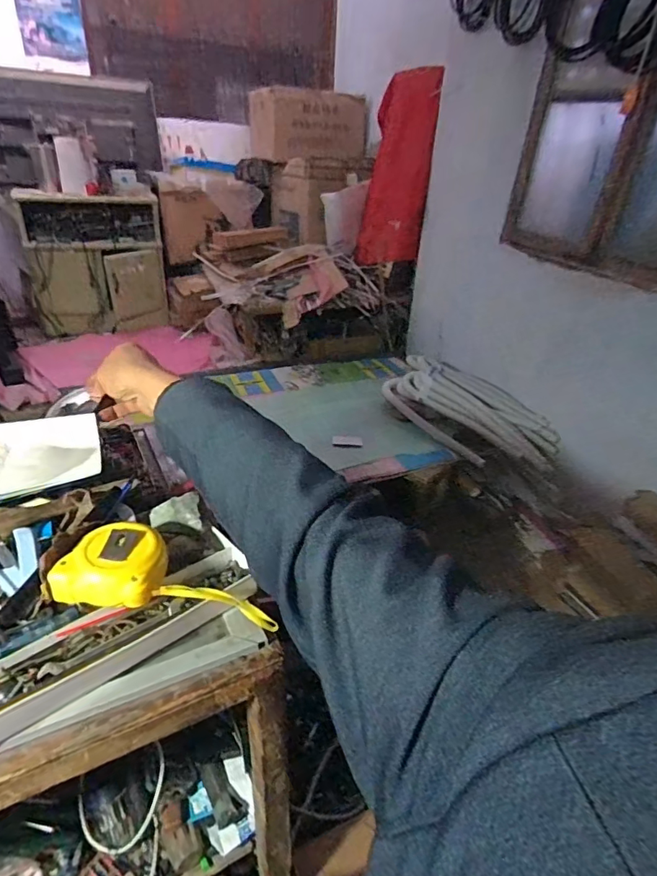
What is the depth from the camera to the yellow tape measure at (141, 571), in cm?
42.0
